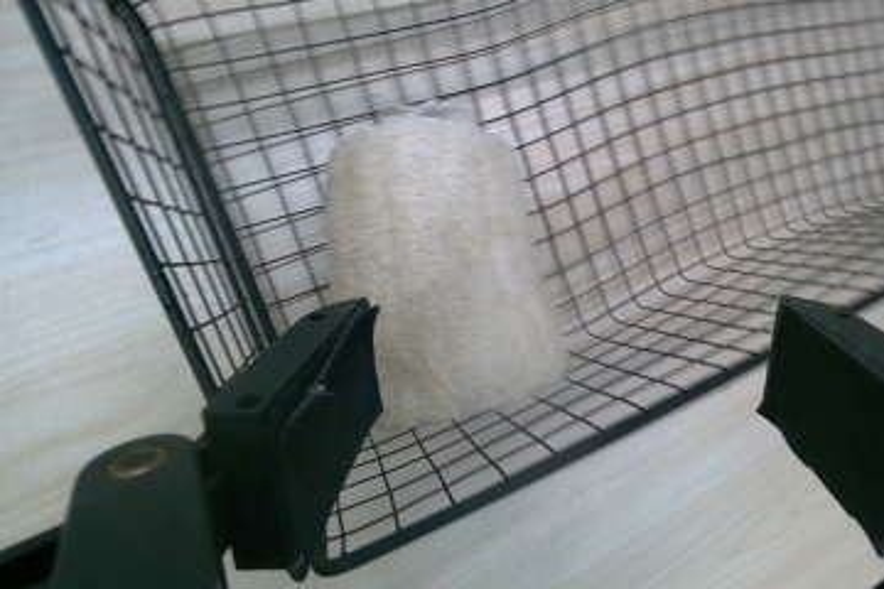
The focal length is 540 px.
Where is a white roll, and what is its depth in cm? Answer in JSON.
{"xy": [430, 251], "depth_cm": 13.3}
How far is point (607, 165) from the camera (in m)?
0.224
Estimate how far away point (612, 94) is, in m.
0.224
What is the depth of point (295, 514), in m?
0.067
